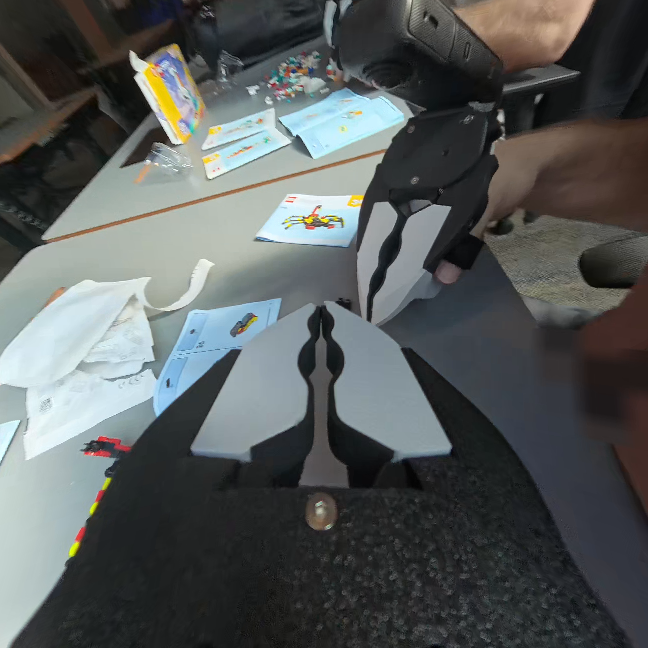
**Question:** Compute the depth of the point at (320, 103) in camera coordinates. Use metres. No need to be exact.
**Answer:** 0.61 m

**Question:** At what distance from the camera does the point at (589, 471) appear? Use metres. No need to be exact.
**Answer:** 0.16 m

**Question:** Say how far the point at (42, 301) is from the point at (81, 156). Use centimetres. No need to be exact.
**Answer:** 353 cm

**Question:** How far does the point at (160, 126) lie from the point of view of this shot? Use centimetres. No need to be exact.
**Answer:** 83 cm

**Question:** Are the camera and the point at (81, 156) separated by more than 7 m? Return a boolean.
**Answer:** false

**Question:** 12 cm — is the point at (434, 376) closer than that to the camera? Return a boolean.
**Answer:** true

